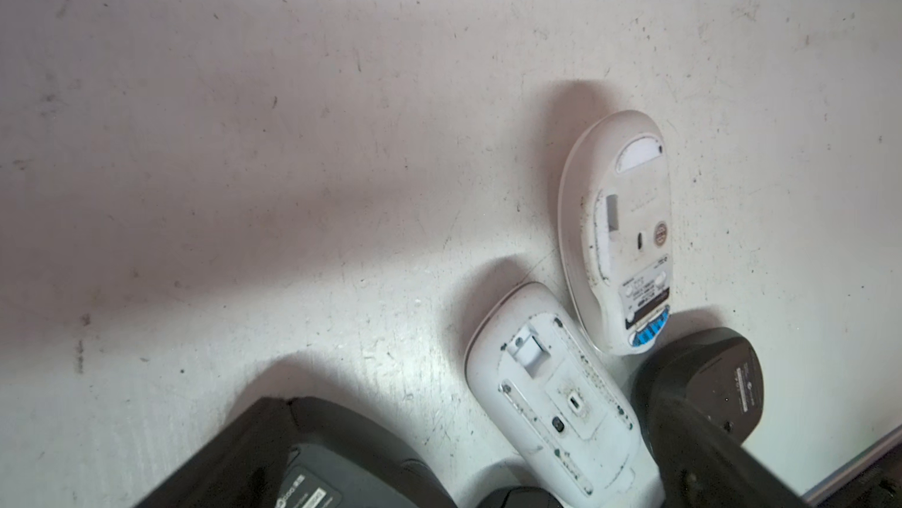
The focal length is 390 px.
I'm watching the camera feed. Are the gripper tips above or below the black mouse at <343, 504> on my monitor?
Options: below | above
above
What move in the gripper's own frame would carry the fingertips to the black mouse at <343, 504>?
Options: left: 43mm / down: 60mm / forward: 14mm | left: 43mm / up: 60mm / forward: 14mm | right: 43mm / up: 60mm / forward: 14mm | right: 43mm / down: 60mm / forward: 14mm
left: 43mm / down: 60mm / forward: 14mm
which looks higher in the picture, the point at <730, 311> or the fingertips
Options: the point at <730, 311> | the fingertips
the point at <730, 311>
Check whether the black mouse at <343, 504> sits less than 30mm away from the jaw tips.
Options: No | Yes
No
